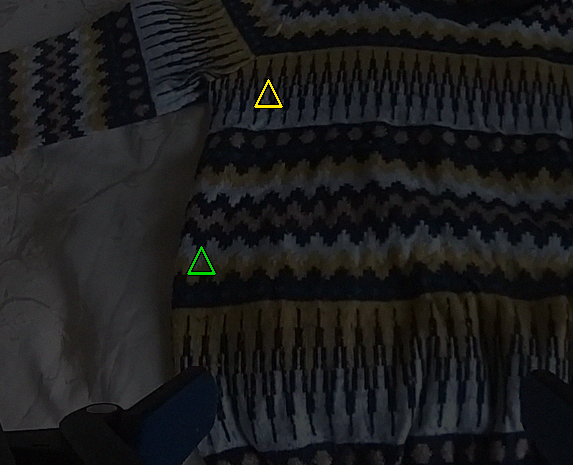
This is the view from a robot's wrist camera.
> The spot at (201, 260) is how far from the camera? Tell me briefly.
The scene depth at the spot at (201, 260) is 34.7 centimetres.
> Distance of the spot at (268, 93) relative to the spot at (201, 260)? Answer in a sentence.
The distance from the spot at (201, 260) to the spot at (268, 93) is 14.4 centimetres.
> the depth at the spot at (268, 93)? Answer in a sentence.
The range from the camera to the spot at (268, 93) is 41.8 centimetres.
